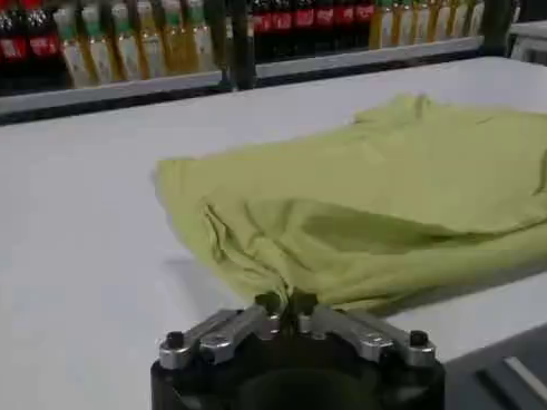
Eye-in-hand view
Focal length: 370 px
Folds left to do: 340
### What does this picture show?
A robot gripper pinches a yellow-green piece of fabric lying on a white table, with rows of drink bottles on shelves in the background.

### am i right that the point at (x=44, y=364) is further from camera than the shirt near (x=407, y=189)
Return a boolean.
False

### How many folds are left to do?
There are 340 folds left to do.

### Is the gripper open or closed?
The gripper is closed, with its fingertips together on the fabric.

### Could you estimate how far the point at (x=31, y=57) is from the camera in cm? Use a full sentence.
From the lens, the point at (x=31, y=57) is about 98.2 cm away.

